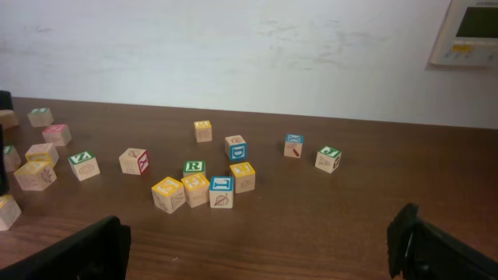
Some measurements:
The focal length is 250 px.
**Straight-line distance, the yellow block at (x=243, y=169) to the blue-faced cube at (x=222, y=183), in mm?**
43 mm

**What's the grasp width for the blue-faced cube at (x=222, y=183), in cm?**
3.0 cm

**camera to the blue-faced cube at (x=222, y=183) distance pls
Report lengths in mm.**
340 mm

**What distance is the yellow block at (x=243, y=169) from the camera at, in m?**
0.369 m

